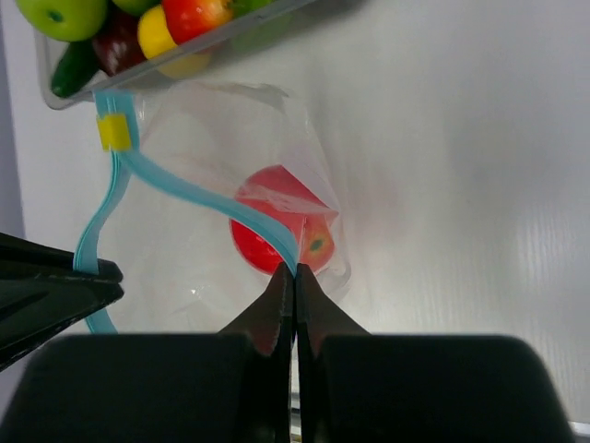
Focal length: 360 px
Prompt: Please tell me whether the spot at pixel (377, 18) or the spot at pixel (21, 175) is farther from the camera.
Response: the spot at pixel (21, 175)

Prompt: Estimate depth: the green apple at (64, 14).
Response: about 343 mm

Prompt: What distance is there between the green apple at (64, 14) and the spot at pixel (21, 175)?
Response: about 437 mm

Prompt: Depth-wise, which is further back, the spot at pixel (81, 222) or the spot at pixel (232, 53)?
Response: the spot at pixel (81, 222)

